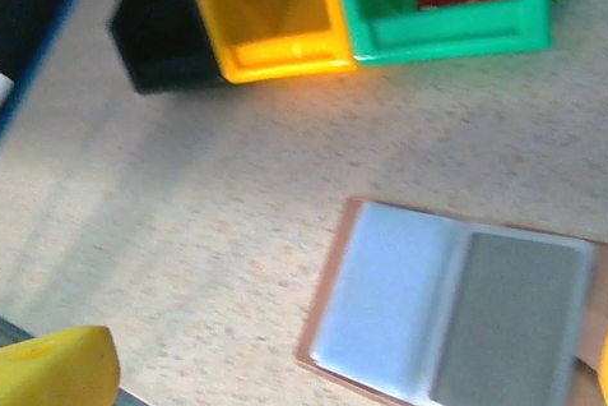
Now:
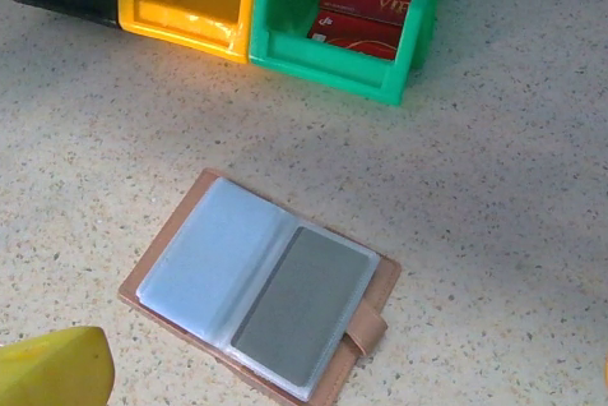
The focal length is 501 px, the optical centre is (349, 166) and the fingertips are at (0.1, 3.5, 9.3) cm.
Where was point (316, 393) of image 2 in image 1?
out of view
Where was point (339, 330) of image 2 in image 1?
[567, 357]
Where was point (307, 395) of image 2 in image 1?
out of view
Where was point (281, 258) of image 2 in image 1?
[461, 278]
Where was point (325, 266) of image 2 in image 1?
[521, 274]
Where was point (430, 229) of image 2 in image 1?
out of view
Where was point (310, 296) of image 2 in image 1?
[513, 319]
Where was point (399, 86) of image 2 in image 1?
[543, 22]
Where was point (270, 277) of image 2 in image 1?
[456, 305]
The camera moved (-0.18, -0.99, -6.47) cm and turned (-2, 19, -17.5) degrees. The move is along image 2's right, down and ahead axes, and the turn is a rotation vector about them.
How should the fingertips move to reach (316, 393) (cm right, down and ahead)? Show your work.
Same point in image 1: out of view, so can't triangulate
Depth ≈ 28.7 cm
Right of the camera = (x - centre x) × depth / focal length = (316 - 349) × 28.7 / 501 = -1.9 cm
Down from the camera = (y - centre y) × depth / focal length = (393 - 166) × 28.7 / 501 = 13.0 cm
Offset = (right, down, depth) - fingertips = (-1.9, 13.0, 28.7) - (0.1, 3.5, 9.3) = (-2.0, 9.5, 19.4) cm
Between the fingers? no
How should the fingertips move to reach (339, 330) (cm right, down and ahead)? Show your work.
Same point in image 1: (567, 357)
Lens distortion: small
With the camera's turn undone = (567, 357) rotated by (2, -19, 17.5) degrees = (331, 354)
Shift in y = 354 - 330 = 24 px
Pixels from centre = 354 - 166 = 188 px
Depth = (focal length × move down - pixels from centre × move ahead) / shift = (501 × (-0.99) - 188 × (-6.47)) / 24 = (-495.99 - (-1216.36)) / 24 = 720.37 / 24 = 30.0 cm
Right of the camera = (x - centre x) × depth / focal length = (339 - 349) × 30.0 / 501 = -0.6 cm
Down from the camera = (y - centre y) × depth / focal length = (330 - 166) × 30.0 / 501 = 9.8 cm
Offset = (right, down, depth) - fingertips = (-0.6, 9.8, 30.0) - (0.1, 3.5, 9.3) = (-0.7, 6.3, 20.7) cm
Between the fingers? no
